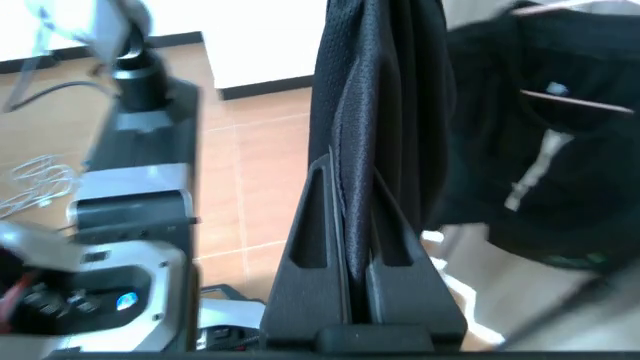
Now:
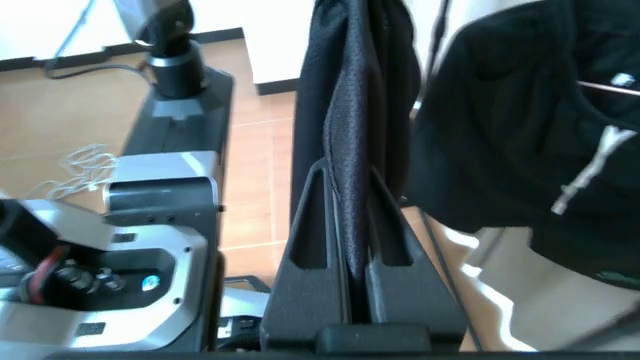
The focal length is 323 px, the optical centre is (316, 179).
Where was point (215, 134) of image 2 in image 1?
[184, 146]
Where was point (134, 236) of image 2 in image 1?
[105, 254]
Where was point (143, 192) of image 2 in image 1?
[112, 208]
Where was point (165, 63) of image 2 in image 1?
[129, 75]
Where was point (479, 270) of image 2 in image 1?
[444, 263]
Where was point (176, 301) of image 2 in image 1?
[155, 317]
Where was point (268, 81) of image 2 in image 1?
[231, 86]
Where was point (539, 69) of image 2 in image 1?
[489, 79]
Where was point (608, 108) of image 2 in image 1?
[547, 114]
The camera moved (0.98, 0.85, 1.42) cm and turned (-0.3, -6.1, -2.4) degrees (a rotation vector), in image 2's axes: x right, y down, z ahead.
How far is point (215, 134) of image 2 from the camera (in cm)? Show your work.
In image 1: (184, 146)
Lens distortion: small
With the camera's turn undone = (184, 146) rotated by (0.3, 6.1, 2.4) degrees = (224, 141)
Parallax in x = 224 - 215 = 9 px, too small to triangulate
Estimated depth ~ 48.2 cm
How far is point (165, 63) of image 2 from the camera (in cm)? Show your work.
In image 1: (129, 75)
Lens distortion: small
With the camera's turn undone = (129, 75) rotated by (0.3, 6.1, 2.4) degrees = (176, 72)
Parallax in x = 176 - 165 = 11 px
Pixels from centre = 176 - 316 = -140 px
Depth = (focal length * move right - pixels from centre * move ahead) / parallax = (323 * 0.98 - (-140) * 1.42) / 11 = (316.54 - (-198.8)) / 11 = 515.34 / 11 = 46.8 cm
